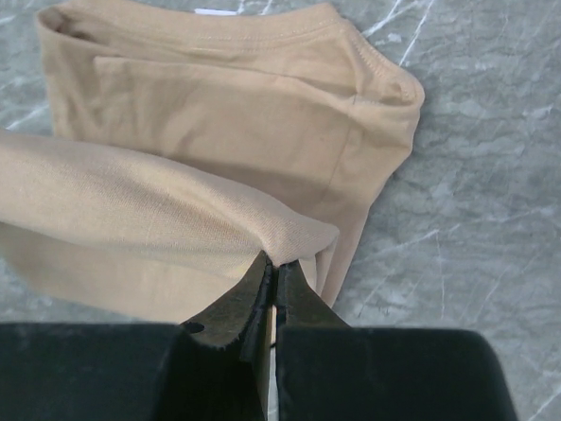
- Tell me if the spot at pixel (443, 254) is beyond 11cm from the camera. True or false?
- true
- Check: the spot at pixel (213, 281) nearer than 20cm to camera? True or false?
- false
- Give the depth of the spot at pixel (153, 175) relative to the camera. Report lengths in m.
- 0.153m
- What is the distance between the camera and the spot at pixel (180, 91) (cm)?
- 27.3cm
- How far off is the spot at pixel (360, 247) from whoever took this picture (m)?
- 0.273m
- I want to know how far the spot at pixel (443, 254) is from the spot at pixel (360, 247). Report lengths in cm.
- 5.9cm
